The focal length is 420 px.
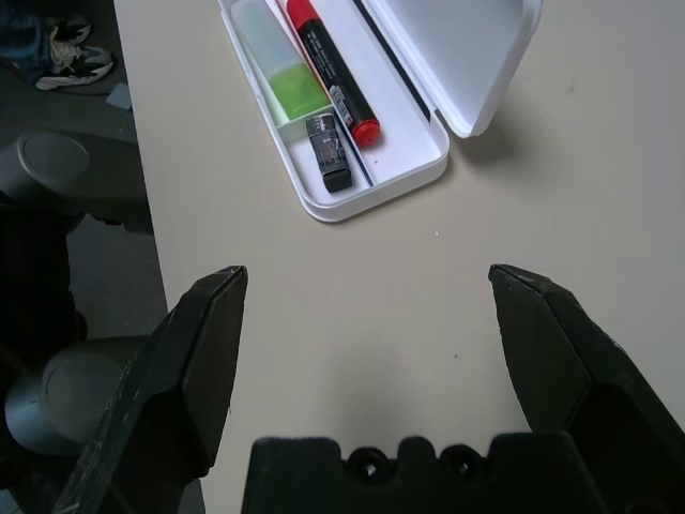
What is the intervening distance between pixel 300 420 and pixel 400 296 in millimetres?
76

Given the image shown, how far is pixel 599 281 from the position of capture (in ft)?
0.659

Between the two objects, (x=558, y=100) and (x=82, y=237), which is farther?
(x=82, y=237)

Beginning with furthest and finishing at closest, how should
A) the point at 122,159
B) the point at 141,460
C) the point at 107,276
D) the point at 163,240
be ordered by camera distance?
the point at 107,276 → the point at 122,159 → the point at 163,240 → the point at 141,460

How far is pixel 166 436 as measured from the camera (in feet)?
0.255

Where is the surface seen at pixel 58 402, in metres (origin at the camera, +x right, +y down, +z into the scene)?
(-0.210, 0.109, 0.320)

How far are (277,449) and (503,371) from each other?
0.159 m

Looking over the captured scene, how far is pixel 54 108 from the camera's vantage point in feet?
4.222

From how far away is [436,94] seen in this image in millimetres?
231

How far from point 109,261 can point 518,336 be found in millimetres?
1163

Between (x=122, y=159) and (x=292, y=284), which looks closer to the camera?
(x=292, y=284)

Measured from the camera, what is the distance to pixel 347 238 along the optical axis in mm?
227

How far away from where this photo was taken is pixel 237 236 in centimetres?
23.5

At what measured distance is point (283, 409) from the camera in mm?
199

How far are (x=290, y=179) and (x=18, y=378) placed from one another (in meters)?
0.273

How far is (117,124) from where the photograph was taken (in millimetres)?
1233

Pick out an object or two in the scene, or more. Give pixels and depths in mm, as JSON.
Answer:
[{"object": "tray", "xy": [429, 164], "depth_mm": 220}]

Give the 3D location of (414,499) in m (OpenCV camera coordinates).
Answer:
(0.010, 0.031, 0.054)
